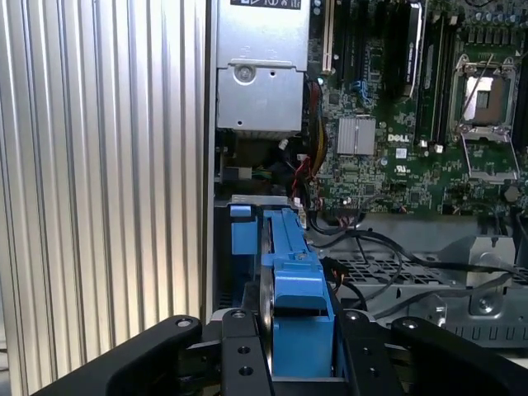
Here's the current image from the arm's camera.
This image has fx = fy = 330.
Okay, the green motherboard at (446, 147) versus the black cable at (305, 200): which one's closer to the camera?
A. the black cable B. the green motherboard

A

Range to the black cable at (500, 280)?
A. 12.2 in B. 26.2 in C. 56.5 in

A

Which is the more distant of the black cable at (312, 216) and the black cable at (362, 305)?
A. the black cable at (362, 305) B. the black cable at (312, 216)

B

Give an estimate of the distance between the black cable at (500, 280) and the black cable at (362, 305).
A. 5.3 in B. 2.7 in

A

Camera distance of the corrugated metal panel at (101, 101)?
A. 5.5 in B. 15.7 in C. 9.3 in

B

